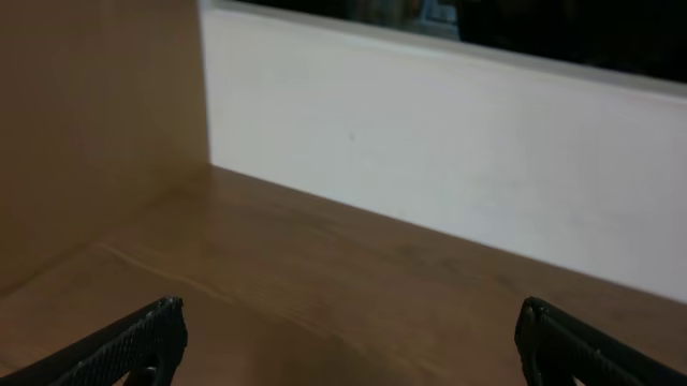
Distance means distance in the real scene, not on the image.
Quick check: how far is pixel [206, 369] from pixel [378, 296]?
It's about 27.9 centimetres.
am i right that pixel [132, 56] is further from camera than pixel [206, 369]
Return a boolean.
True
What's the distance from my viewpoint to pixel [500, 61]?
The depth is 58.3 centimetres.
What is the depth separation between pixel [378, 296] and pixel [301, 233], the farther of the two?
Depth difference is 11.6 centimetres.
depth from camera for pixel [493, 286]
About 64.2 centimetres from the camera.
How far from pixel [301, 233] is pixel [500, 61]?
Best guess: 47.9 centimetres.
